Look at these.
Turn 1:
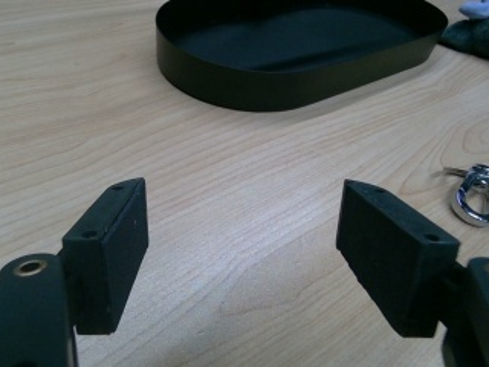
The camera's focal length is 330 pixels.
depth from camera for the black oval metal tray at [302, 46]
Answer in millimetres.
318

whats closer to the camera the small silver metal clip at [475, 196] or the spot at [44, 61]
small silver metal clip at [475, 196]

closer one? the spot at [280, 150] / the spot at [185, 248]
spot at [185, 248]

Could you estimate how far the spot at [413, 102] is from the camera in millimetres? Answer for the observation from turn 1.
274

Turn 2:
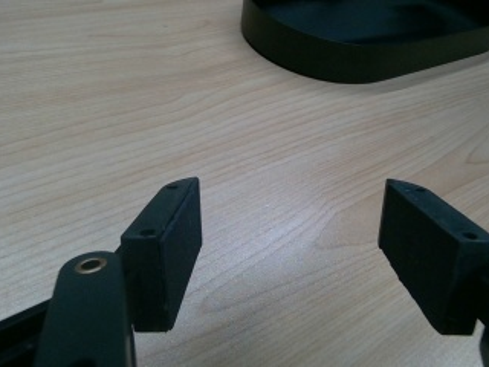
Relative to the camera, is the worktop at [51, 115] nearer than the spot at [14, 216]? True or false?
False

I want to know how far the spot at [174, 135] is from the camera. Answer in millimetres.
194

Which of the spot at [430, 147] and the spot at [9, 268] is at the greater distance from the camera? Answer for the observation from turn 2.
spot at [430, 147]

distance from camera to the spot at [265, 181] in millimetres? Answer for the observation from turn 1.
192

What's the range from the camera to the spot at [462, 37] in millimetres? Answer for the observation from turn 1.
354

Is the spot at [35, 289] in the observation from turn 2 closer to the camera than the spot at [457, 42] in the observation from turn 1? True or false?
True

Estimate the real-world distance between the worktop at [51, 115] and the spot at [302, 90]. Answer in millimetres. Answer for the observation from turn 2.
160

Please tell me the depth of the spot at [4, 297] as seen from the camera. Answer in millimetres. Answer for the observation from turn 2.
128

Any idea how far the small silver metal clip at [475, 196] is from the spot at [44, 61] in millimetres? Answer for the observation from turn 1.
315

